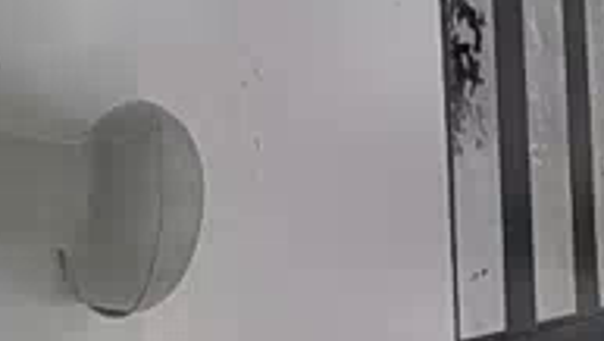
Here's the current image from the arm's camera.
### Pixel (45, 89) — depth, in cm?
The camera is 24.4 cm from pixel (45, 89).

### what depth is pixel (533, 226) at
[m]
I'd estimate 2.913 m.

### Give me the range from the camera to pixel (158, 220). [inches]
It's 7.3 in away.

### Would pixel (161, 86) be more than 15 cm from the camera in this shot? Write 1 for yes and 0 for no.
1

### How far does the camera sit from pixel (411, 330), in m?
0.453 m, roughly.

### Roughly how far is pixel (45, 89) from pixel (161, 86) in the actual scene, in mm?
Looks like 59 mm.

